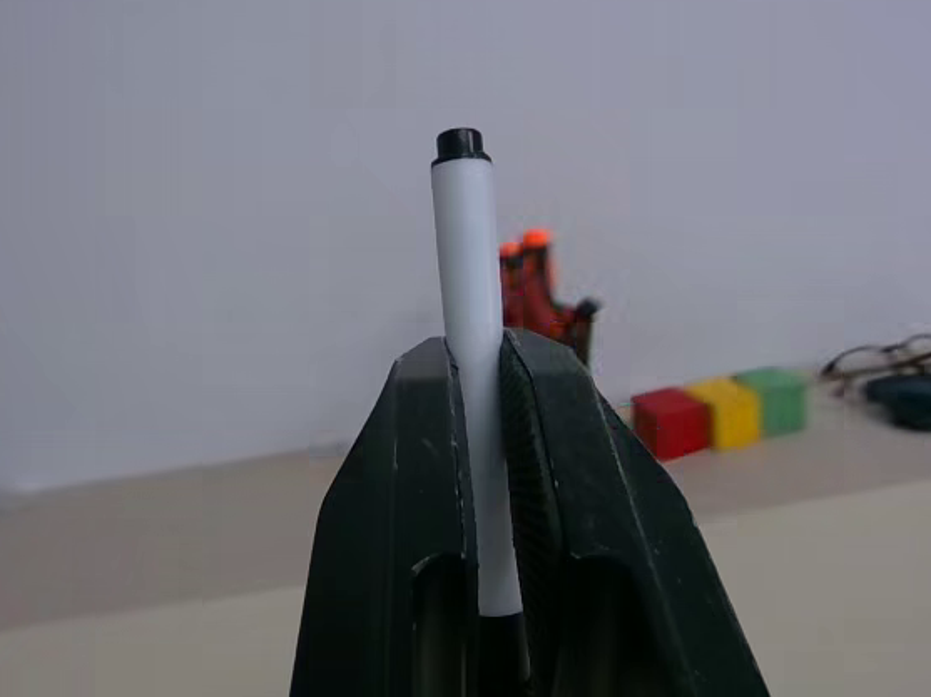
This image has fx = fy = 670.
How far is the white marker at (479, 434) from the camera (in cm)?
9.2
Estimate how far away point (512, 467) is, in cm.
8.1
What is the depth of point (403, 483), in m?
0.07
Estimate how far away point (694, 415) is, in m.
0.50
